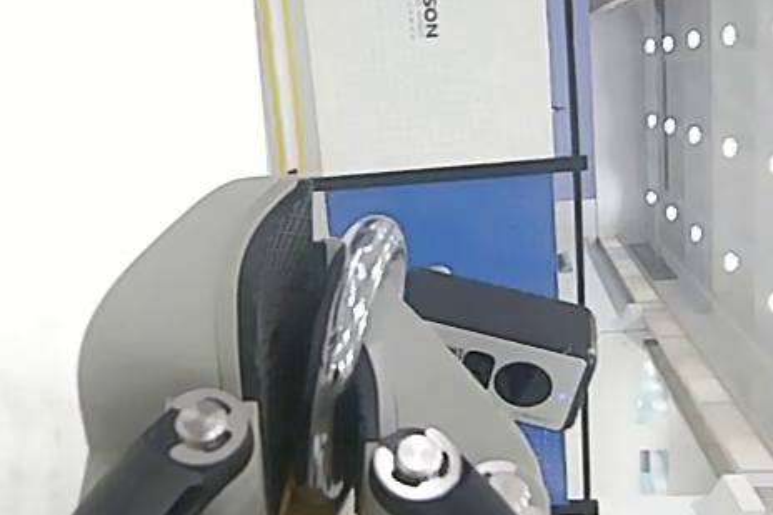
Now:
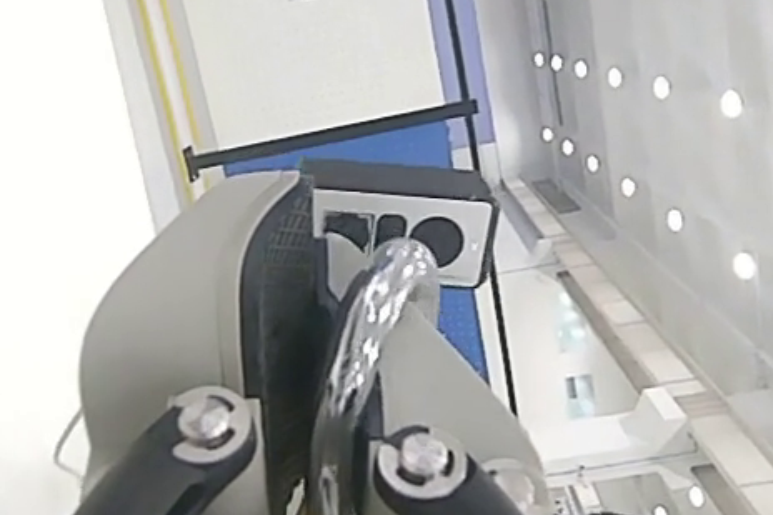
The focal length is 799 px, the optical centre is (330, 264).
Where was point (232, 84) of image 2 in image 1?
[345, 114]
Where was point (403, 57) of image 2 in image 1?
[517, 105]
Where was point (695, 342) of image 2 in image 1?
out of view
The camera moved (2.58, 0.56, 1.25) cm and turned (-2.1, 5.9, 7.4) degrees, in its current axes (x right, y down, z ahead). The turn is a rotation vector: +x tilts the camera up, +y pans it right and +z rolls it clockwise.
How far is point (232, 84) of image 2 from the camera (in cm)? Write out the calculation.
Same point in image 1: (345, 114)
Lens distortion: small
Corrected for the turn = (345, 114) rotated by (2.1, -5.9, -7.4) degrees = (241, 87)
Shift in x = 241 - 232 = 9 px, too small to triangulate
Estimated depth ≈ 269.5 cm
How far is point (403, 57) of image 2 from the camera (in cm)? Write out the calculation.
Same point in image 1: (517, 105)
Lens distortion: small
Corrected for the turn = (517, 105) rotated by (2.1, -5.9, -7.4) degrees = (410, 60)
Shift in x = 410 - 403 = 7 px, too small to triangulate
Estimated depth ≈ 262.9 cm
